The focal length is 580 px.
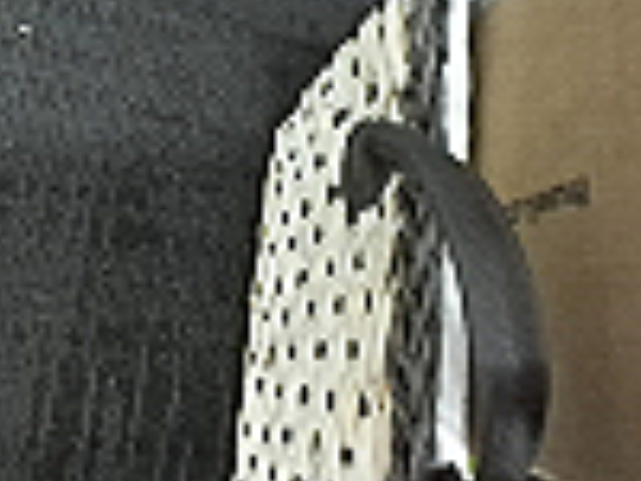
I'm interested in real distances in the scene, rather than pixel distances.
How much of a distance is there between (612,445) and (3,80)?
298mm

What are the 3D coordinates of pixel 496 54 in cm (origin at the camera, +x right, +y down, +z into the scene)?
(5.7, -6.0, 18.1)

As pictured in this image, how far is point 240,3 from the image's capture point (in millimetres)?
338

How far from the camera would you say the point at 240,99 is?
0.329 metres

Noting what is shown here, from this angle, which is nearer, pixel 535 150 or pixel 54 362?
pixel 535 150

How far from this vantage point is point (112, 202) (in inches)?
11.70

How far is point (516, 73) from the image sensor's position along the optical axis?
17.1 centimetres

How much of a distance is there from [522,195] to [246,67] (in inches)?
8.59

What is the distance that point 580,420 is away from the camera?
0.431 feet

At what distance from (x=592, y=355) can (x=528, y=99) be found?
0.076 metres

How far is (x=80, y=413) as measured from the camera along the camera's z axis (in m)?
0.279

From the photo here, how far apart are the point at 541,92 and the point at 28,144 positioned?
24.0cm

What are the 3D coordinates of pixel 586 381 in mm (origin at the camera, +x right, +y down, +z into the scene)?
(63, 33, 130)

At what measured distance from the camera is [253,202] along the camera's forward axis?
0.324 metres

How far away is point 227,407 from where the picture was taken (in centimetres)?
30.4

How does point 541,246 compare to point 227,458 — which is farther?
point 227,458

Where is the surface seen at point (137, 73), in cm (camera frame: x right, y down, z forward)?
(-9.5, -8.8, 31.1)

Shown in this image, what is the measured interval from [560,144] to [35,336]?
0.245m

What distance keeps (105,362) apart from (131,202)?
0.080m

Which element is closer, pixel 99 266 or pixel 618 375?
pixel 618 375

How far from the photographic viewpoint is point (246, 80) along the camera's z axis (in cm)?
33.2
